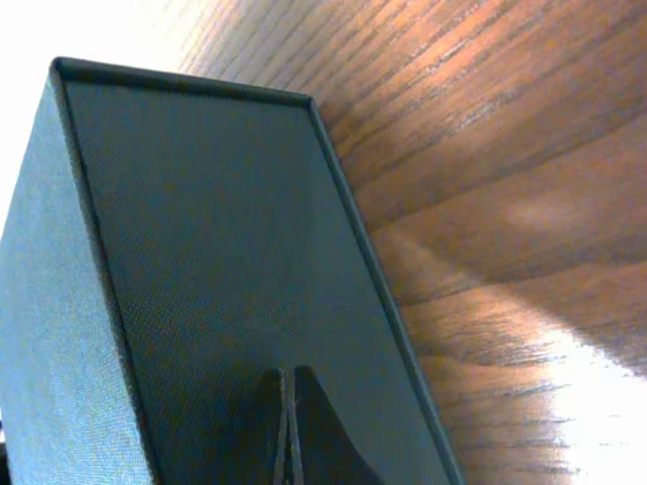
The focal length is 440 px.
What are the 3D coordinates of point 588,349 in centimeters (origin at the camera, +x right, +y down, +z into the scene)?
(5.8, 2.4, 10.1)

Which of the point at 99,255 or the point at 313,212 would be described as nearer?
the point at 99,255

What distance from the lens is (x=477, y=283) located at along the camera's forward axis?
0.117 meters

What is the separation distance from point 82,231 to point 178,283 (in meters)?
0.022

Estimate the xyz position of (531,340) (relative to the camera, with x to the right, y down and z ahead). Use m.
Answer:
(0.049, 0.023, 0.109)

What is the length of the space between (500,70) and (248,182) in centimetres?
6.7

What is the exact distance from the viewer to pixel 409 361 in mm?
126

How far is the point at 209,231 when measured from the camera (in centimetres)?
10.1

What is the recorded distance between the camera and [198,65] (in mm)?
195

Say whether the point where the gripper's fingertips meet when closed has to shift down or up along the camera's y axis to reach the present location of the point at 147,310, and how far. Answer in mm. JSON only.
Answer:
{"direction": "up", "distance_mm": 21}

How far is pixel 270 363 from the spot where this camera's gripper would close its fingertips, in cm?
0.8

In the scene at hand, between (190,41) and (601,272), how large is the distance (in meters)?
0.185

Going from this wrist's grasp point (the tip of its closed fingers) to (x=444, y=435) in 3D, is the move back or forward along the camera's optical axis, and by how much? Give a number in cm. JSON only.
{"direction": "forward", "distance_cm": 2.8}

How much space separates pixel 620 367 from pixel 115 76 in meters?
0.130

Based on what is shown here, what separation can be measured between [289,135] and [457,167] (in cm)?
4.9

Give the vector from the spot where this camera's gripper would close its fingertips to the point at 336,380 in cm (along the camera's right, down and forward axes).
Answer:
(1.2, -0.1, 1.3)

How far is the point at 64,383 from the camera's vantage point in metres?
0.109

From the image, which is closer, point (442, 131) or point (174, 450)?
point (174, 450)

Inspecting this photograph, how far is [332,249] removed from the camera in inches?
4.90

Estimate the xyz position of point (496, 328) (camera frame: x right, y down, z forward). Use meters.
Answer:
(0.043, 0.022, 0.115)

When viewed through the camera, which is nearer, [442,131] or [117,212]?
[117,212]

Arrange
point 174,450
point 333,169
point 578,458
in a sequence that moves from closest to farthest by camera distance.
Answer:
1. point 174,450
2. point 578,458
3. point 333,169

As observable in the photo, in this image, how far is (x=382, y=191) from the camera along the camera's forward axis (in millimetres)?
134

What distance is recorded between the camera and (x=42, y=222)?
10.6cm

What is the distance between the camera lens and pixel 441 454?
0.397ft

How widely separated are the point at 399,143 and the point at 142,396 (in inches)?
3.69

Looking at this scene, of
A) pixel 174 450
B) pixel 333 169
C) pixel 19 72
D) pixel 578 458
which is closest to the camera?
pixel 174 450
